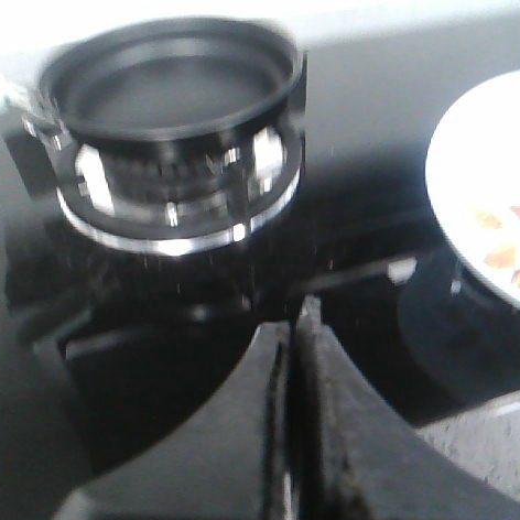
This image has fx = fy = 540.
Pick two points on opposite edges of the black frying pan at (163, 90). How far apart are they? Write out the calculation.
Physical size ~ 15.4 cm
Edges: (51, 115), (301, 61)
Size in pixels = sqrt((301 - 51)**2 + (115 - 61)**2) = 256 px
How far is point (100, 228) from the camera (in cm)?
35.1
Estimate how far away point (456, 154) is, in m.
0.327
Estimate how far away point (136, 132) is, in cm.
28.9
